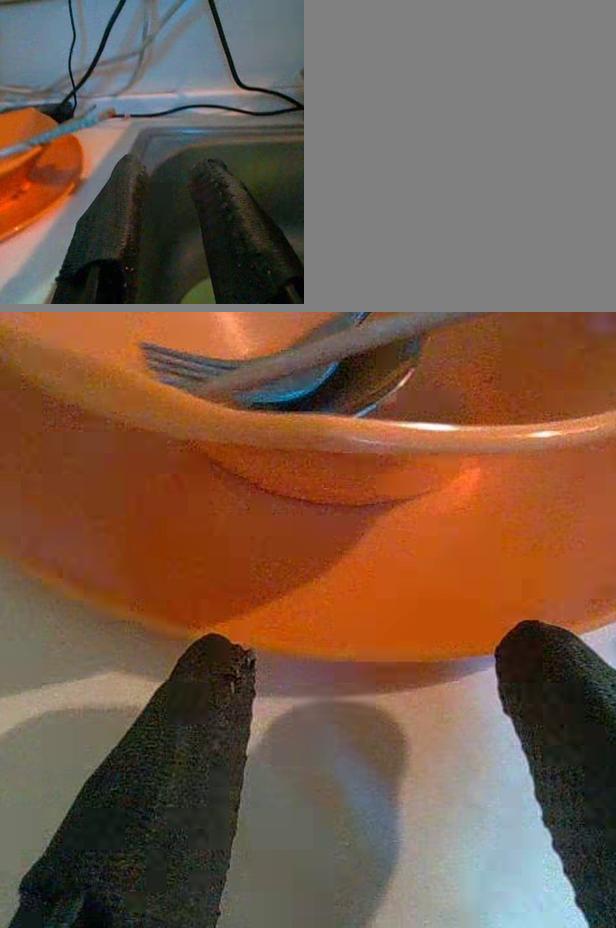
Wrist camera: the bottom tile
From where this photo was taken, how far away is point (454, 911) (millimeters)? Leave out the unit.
102
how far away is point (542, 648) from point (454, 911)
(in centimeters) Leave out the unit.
5.5
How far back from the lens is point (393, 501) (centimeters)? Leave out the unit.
16.1
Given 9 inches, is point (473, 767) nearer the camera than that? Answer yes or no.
yes
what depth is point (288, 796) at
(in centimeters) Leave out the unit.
11.5
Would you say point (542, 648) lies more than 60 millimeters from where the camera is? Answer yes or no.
yes
